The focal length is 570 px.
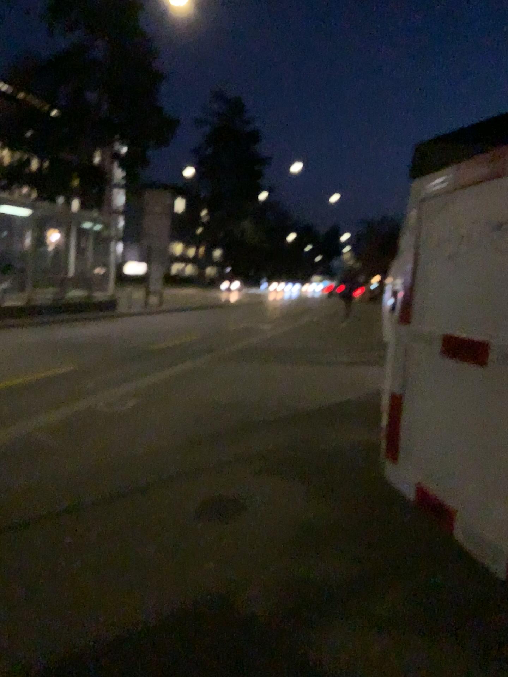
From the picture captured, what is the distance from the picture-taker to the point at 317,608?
2400mm

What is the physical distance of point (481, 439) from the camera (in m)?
2.94

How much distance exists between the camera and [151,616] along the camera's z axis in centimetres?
227

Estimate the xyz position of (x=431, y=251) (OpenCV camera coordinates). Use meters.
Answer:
(1.13, -0.51, 3.62)

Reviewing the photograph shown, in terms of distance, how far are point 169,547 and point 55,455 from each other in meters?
1.66

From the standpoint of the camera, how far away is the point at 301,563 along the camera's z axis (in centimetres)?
278

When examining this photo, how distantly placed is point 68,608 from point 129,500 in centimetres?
114

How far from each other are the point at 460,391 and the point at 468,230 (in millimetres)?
909

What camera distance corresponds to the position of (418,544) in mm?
3055

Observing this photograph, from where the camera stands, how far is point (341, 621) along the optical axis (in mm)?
2309

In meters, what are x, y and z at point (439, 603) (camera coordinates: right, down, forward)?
(0.82, 1.20, 2.51)

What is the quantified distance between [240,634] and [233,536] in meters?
0.84

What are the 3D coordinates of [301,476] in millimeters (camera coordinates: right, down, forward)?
(347, 1035, 4062)

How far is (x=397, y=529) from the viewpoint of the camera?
10.6ft

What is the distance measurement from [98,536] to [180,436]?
1923 mm

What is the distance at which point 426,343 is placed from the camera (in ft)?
11.9

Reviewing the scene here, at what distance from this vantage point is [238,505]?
3.45 m
